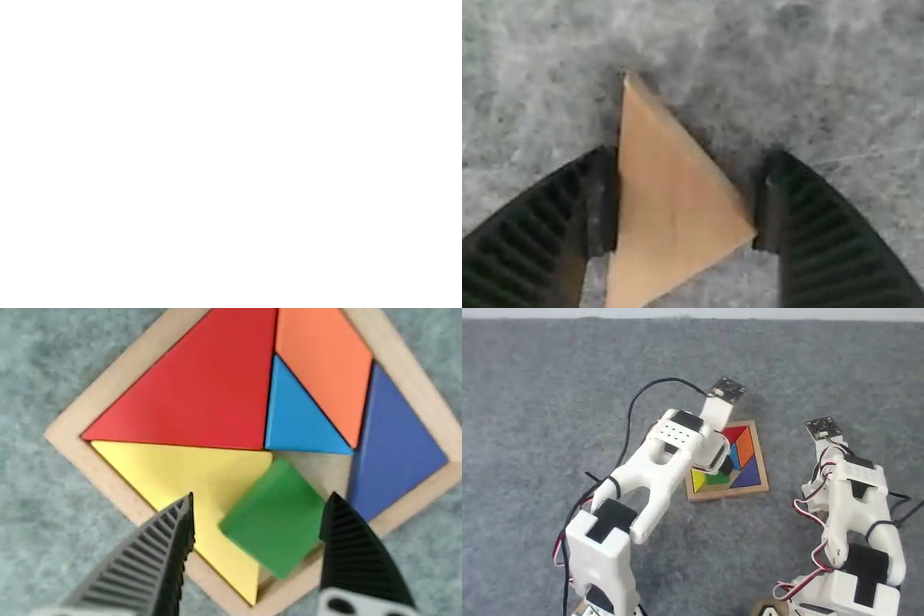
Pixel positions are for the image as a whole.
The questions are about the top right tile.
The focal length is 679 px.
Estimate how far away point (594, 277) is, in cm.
12.7
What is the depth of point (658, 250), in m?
0.117
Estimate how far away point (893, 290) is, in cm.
9.1
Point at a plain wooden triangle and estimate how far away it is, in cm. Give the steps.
Pixel: (662, 208)
Edge pixels: (619, 200), (747, 210)
Size in pixels = √((747 - 619)² + (210 - 200)²) = 128 px
True size ≈ 2.2 cm
Distance from the camera = focal length × true size / size in pixels = 679 × 2.2 / 128 = 11.7 cm
